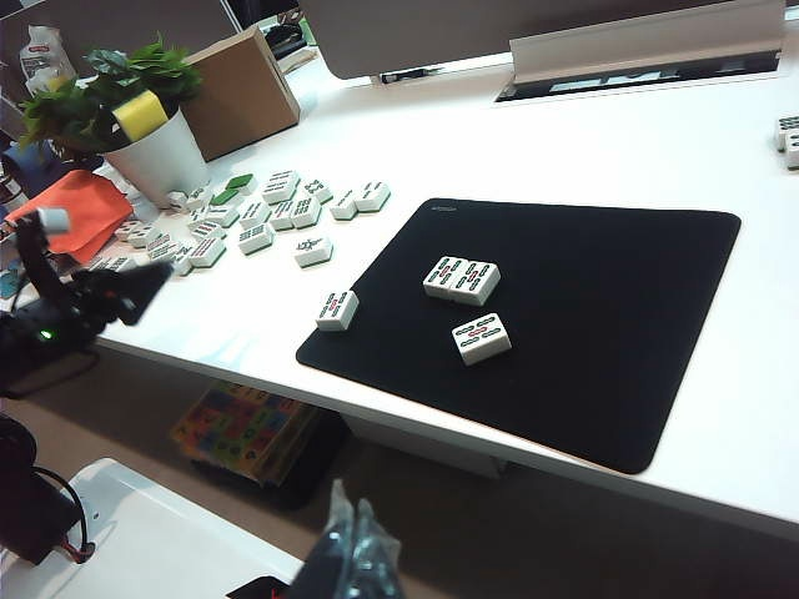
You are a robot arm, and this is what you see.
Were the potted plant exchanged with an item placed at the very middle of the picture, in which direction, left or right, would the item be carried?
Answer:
Left
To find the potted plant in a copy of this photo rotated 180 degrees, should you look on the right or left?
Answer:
Right
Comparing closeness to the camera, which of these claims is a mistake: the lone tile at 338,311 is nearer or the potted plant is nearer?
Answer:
The potted plant is nearer
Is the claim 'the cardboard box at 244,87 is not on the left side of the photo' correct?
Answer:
No
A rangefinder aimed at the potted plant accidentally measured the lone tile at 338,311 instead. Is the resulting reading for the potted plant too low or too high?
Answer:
Too low
